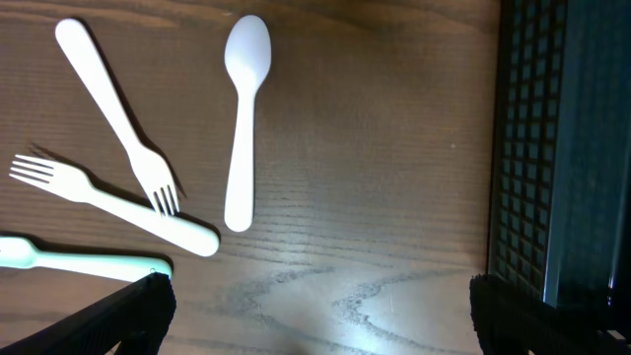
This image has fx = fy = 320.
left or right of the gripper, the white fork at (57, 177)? left
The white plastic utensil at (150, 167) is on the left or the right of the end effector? left
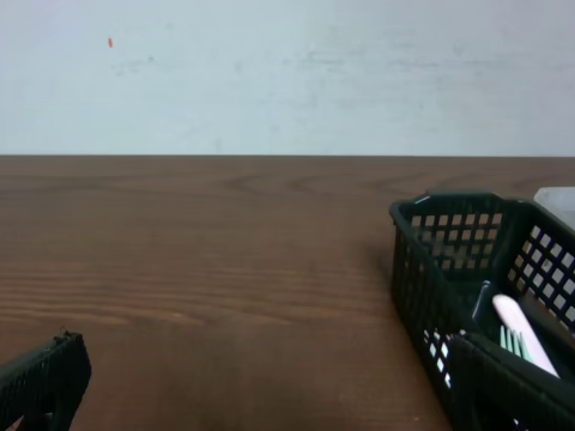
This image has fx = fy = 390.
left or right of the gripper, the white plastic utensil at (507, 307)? right
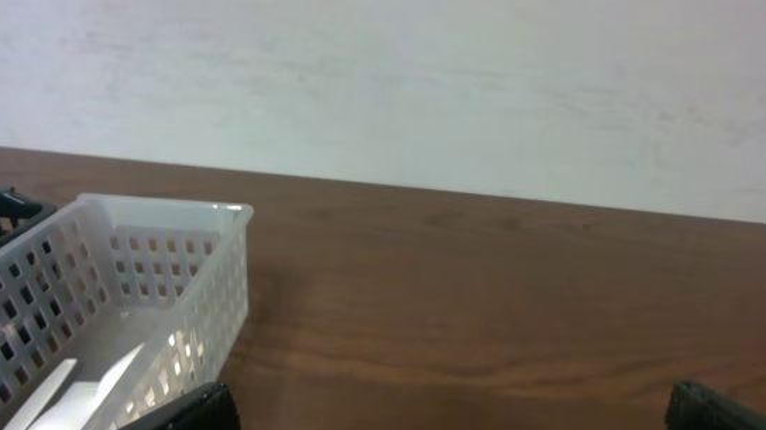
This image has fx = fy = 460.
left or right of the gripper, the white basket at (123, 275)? left
